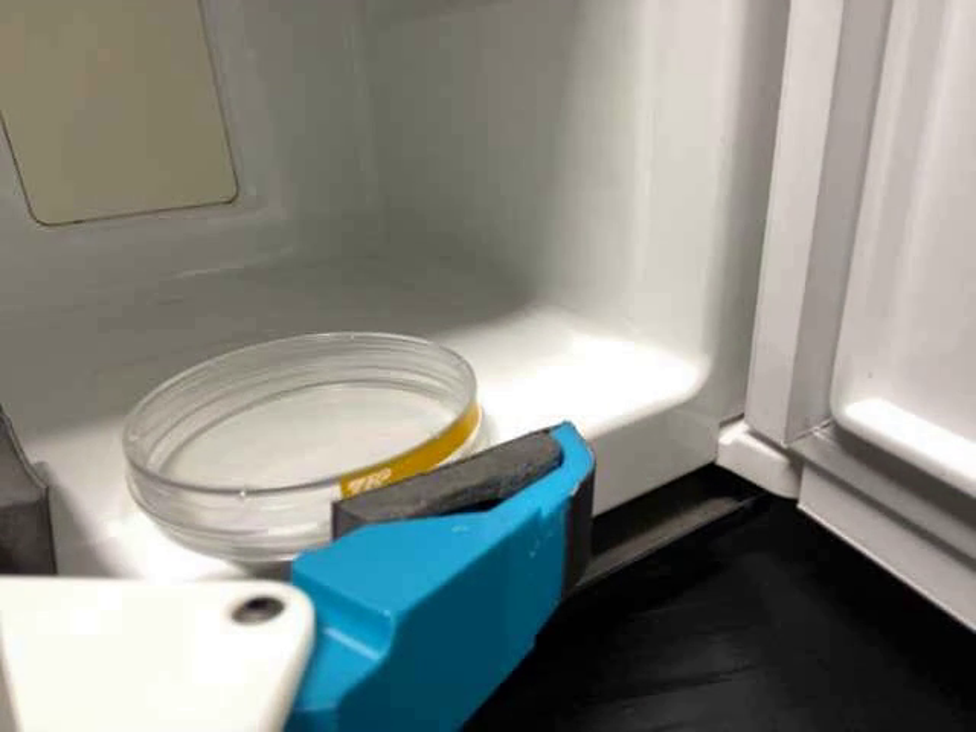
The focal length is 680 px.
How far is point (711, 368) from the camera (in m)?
0.229
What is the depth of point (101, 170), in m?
0.365
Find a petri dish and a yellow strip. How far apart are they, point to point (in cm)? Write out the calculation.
Petri dish: at (241, 449), depth: about 19.6 cm
Yellow strip: at (443, 446), depth: about 16.3 cm
Difference in the image plane: about 5.9 cm
Depth difference = 19.6 - 16.3 = 3.3 cm
Total distance = sqrt(difference in the image plane^2 + depth difference^2) = sqrt(5.9^2 + 3.3^2) = 6.8 cm
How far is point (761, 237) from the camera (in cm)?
20.8
